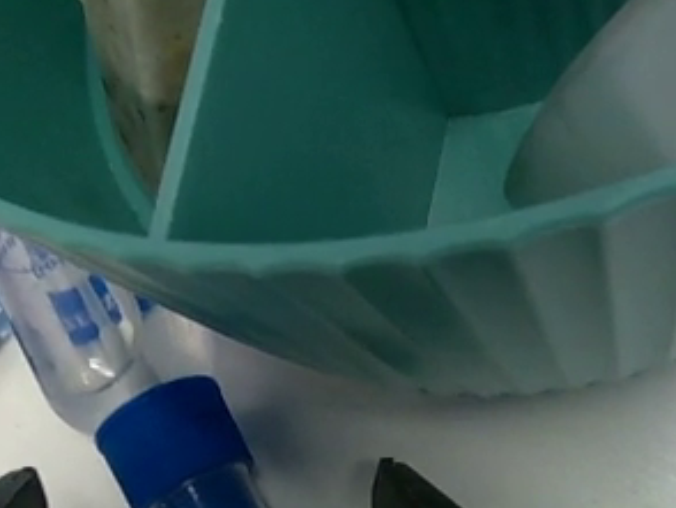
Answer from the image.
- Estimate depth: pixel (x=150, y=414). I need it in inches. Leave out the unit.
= 5.5
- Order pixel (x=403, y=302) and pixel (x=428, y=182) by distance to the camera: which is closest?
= pixel (x=403, y=302)
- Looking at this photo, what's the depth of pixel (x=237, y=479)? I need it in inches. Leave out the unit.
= 5.5
